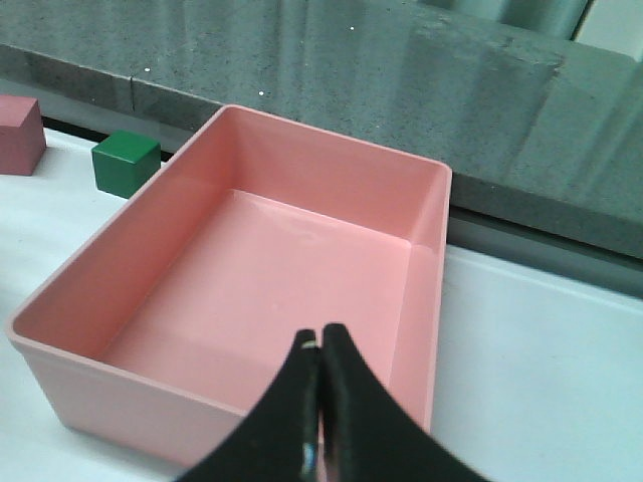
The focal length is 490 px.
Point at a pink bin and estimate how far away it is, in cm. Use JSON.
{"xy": [261, 265], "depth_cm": 47.6}
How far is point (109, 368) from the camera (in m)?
0.264
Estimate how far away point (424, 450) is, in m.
0.067
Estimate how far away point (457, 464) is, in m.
0.064
